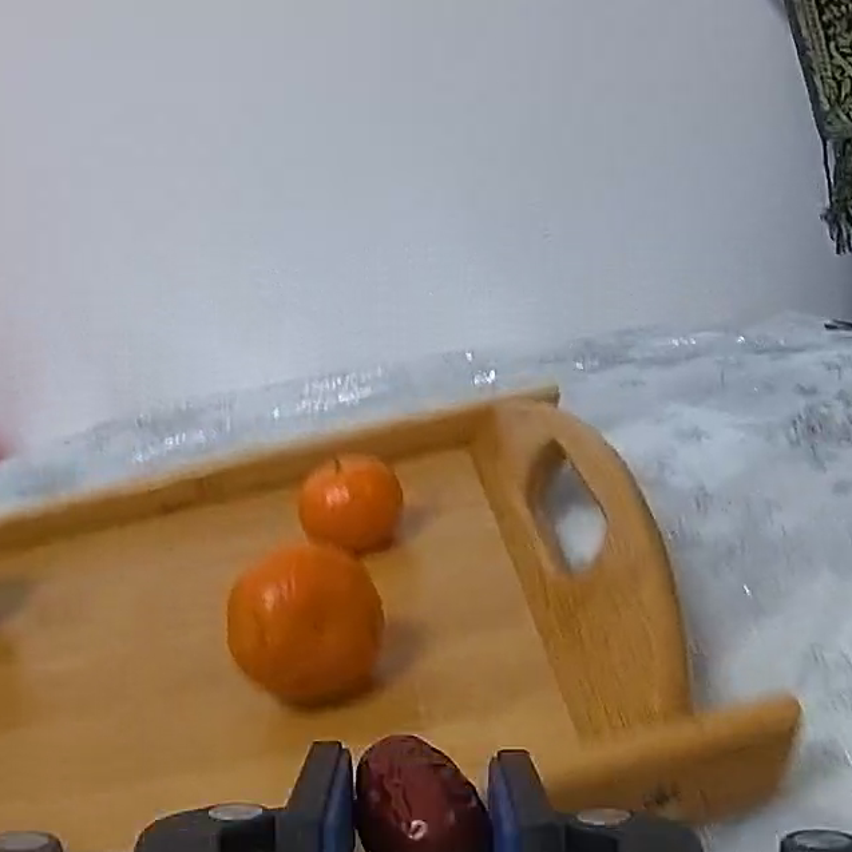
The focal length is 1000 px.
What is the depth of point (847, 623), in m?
0.264
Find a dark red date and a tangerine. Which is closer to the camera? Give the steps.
Dark red date: pixel (421, 819), depth ~ 12.2 cm
Tangerine: pixel (302, 613), depth ~ 25.2 cm
Compare the depths: 12.2 < 25.2
Closer to the camera: dark red date
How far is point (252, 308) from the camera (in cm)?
74.2
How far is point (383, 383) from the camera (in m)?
0.607
